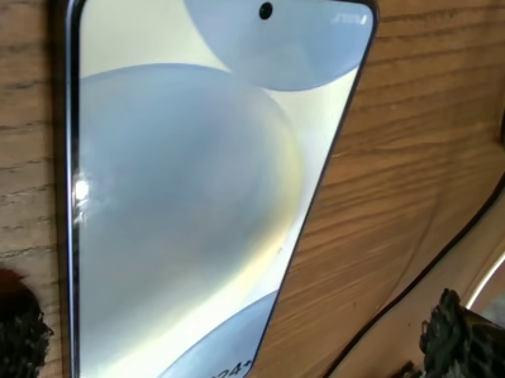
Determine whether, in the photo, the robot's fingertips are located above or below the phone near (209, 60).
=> below
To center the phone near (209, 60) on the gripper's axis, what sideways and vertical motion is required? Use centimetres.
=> 0.5 left and 5.7 up
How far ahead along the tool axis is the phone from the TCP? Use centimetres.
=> 1.0
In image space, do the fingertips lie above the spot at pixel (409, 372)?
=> yes
